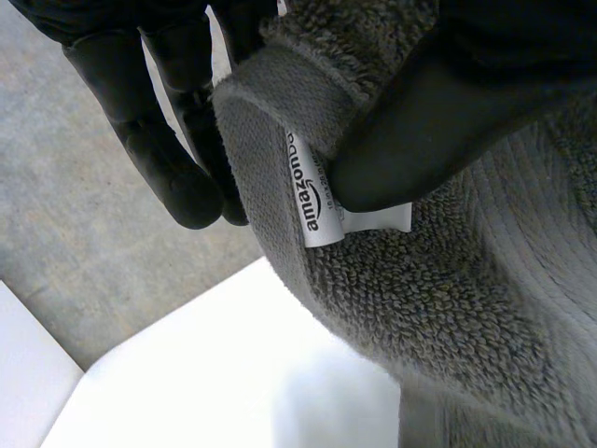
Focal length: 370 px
<question>Estimate the real-world distance between the spot at pixel 151,330 and the spot at pixel 30,267. Use m.</question>
<answer>That's roughly 0.196m.</answer>
<question>Estimate the real-world distance between the spot at pixel 207,414 and the spot at pixel 1,199. Use m.</question>
<answer>That's roughly 0.433m.</answer>
<question>Estimate the real-world distance between the spot at pixel 179,423 and the spot at pixel 201,401. Use m.</question>
<answer>That's roughly 0.024m.</answer>
